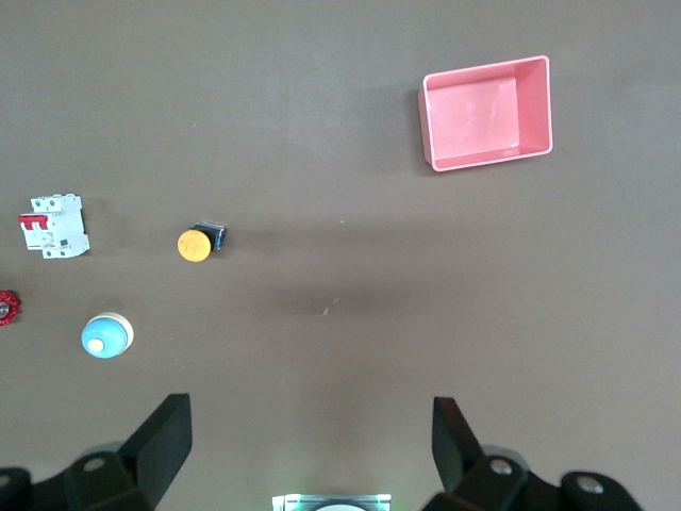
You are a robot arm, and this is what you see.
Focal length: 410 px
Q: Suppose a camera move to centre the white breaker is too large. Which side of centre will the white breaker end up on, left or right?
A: right
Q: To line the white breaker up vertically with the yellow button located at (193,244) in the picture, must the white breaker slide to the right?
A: yes
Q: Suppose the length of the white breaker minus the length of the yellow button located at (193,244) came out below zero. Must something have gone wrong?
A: yes
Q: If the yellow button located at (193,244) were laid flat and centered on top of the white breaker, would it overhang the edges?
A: no
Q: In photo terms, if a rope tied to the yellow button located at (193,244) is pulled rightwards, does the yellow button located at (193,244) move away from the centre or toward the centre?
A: toward the centre
